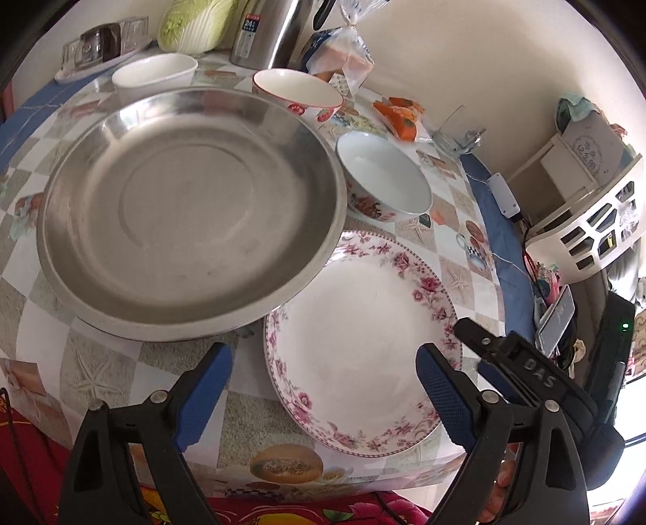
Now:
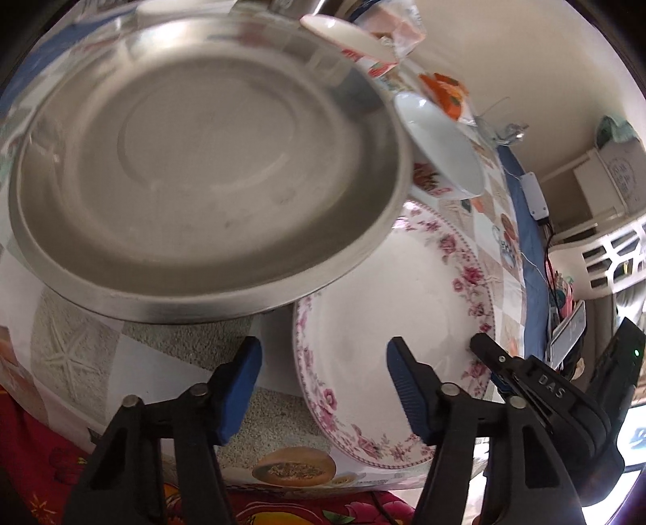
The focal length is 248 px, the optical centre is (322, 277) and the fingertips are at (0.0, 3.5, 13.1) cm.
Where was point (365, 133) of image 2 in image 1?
[310, 182]
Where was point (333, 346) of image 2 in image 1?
[303, 357]
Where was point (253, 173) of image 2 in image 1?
[225, 230]
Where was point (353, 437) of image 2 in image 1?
[328, 431]
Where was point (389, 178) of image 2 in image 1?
[328, 217]
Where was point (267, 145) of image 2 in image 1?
[234, 206]
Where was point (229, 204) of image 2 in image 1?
[210, 256]
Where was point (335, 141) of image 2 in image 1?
[287, 192]
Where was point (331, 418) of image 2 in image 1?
[306, 415]
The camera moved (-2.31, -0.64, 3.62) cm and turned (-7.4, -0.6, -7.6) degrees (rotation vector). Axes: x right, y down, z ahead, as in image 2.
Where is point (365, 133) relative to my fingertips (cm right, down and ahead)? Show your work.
In image 1: (310, 182)
Lens distortion: too large to triangulate
Estimated depth ≈ 14.2 cm
Right of the camera ≈ 2.9 cm
Down from the camera ≈ -9.5 cm
Offset = (right, down, depth) - fingertips = (2.9, -9.5, 14.2) - (0.0, 3.5, 13.1) = (2.9, -13.0, 1.1) cm
Between the fingers? no
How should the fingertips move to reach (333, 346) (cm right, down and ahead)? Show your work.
In image 1: (303, 357)
Lens distortion: small
Without the rotation = (303, 357) rotated by (7.4, 0.6, 7.6) degrees = (298, 320)
Disparity in x = 298 - 333 = -35 px
Pixels from centre = 298 - 322 = -24 px
Depth = (focal length · move right - pixels from centre · move ahead) / disparity = (248 · (-2.31) - (-24) · 3.62) / (-35) = (-572.88 - (-86.88)) / (-35) = -486 / (-35) = 13.9 cm
Right of the camera = (x - centre x) · depth / focal length = (333 - 322) · 13.9 / 248 = 0.6 cm
Down from the camera = (y - centre y) · depth / focal length = (346 - 277) · 13.9 / 248 = 3.9 cm
Offset = (right, down, depth) - fingertips = (0.6, 3.9, 13.9) - (0.0, 3.5, 13.1) = (0.6, 0.4, 0.8) cm
Between the fingers? maybe
